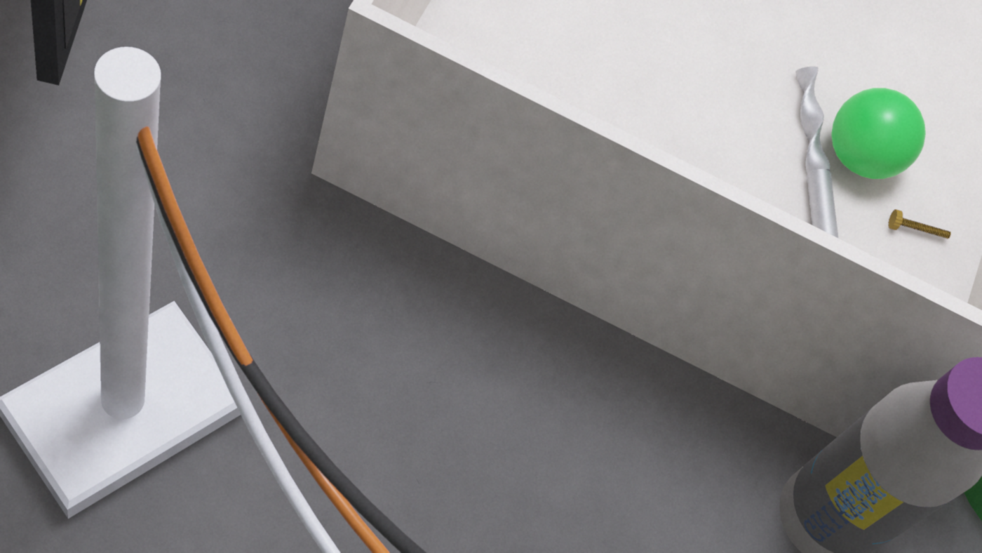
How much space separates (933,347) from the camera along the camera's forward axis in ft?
1.89

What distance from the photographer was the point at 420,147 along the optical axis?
0.61 metres

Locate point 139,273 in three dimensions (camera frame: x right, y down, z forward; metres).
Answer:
(-0.110, -0.001, 0.470)

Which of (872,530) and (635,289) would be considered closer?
(872,530)

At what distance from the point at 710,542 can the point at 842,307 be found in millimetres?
115

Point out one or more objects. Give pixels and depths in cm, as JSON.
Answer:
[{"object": "bolt", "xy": [900, 220], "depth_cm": 70.2}]

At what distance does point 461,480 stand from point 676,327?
113 millimetres

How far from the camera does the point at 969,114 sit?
75.3 centimetres

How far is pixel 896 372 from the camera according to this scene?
598mm

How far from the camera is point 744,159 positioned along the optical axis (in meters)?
0.71

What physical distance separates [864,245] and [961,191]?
0.07m

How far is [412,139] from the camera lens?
605 mm

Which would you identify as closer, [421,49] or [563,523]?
[421,49]

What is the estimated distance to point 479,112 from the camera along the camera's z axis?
0.57 meters

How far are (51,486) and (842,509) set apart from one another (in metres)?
0.30

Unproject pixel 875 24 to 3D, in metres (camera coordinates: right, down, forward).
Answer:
(0.196, -0.128, 0.766)

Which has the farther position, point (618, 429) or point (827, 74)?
point (827, 74)

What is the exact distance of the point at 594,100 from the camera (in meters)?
0.70
